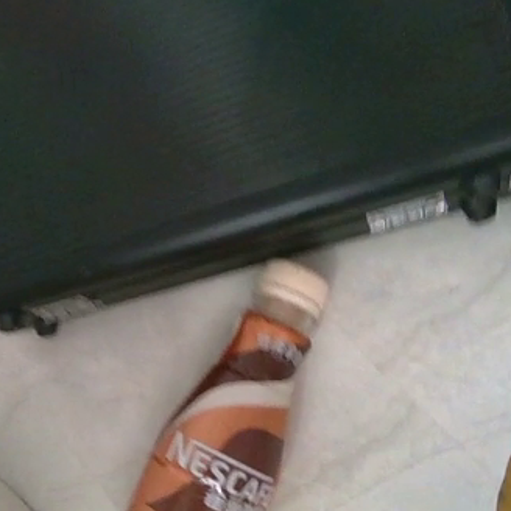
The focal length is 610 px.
Question: Viewing this photo on a small screen that starts at the top and scrolls down, which of the white cap at [290, 282] or the brown bottle at [203, 496] comes into view first?
A) the brown bottle B) the white cap
Answer: B) the white cap

Question: Is the x-value of the white cap at [290, 282] larger than that of the brown bottle at [203, 496] in the image?
A) no B) yes
Answer: B) yes

